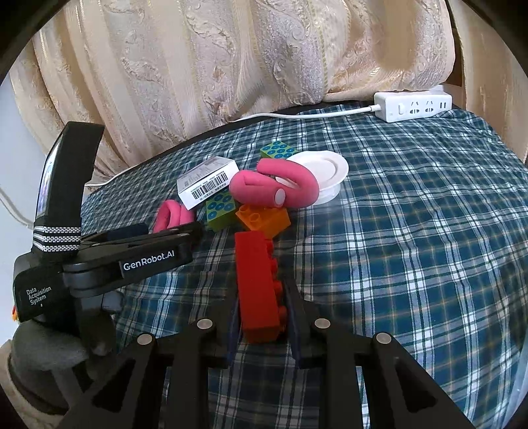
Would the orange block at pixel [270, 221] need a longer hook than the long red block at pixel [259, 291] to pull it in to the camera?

yes

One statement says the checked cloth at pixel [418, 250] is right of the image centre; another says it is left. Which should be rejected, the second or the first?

the second

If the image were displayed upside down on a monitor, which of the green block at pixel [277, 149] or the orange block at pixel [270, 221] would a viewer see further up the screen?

the orange block

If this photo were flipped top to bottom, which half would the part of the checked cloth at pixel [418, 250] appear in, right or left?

right

